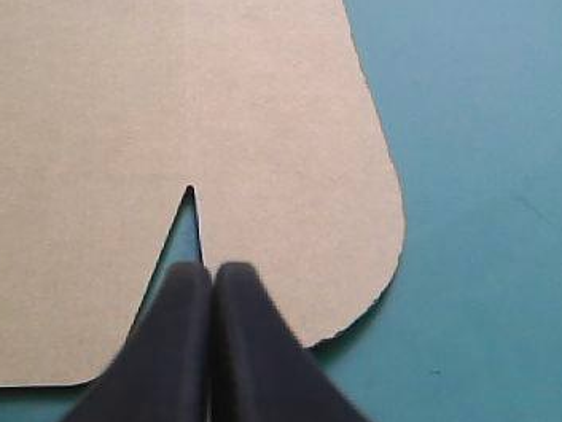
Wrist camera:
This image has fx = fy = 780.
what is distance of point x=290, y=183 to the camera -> 0.379 m.
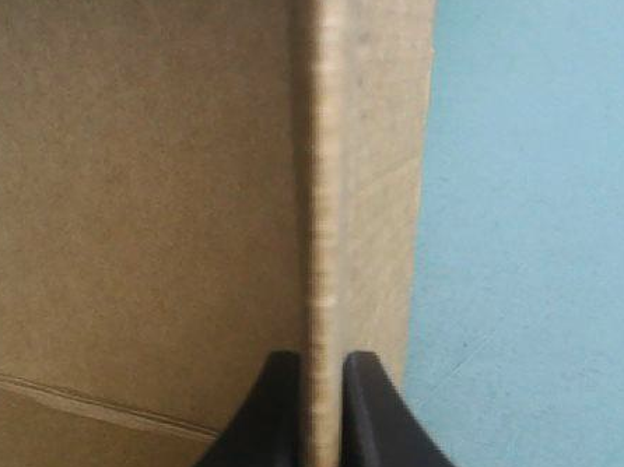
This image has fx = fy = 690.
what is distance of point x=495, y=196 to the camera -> 0.399 m.
